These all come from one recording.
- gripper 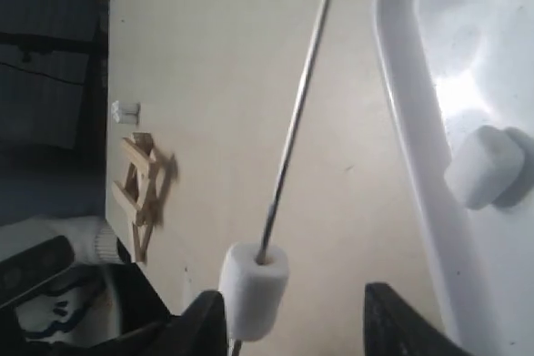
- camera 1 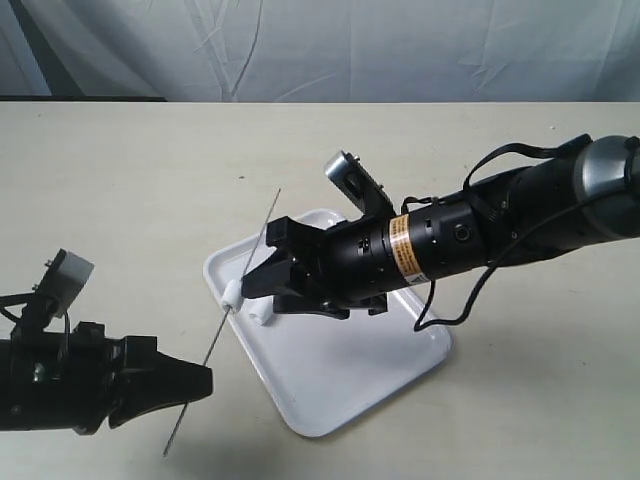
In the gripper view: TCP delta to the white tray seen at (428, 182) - Right: 5.9 centimeters / up: 1.2 centimeters / forward: 8.5 centimeters.
